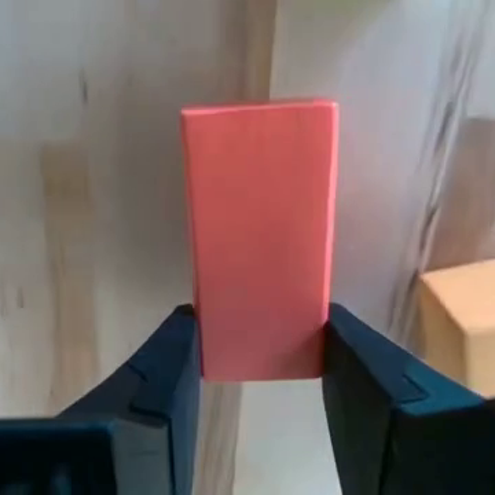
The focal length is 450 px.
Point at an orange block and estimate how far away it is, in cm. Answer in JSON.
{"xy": [260, 146], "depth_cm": 8.2}
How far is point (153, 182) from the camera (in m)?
0.12
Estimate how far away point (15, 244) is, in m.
0.13
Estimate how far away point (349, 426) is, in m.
0.08
